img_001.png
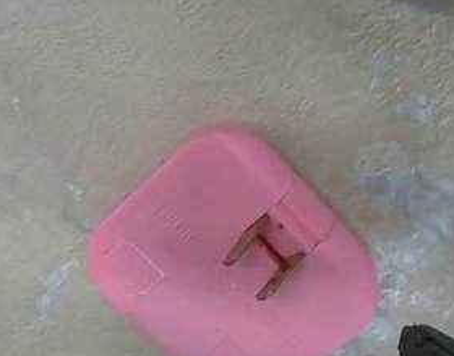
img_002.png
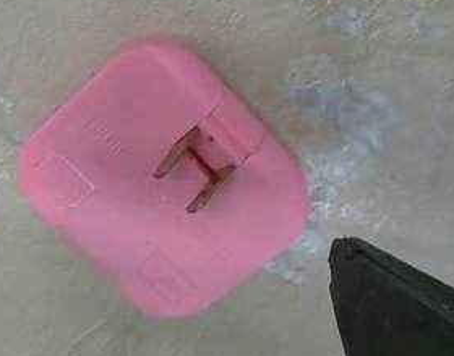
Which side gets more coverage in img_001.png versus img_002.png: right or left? Left.
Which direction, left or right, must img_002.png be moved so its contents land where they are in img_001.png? Right.
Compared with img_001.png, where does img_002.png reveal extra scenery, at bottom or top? Bottom.
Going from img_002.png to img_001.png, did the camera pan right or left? Left.
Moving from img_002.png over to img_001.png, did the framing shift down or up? Up.
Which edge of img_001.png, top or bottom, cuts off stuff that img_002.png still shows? Bottom.
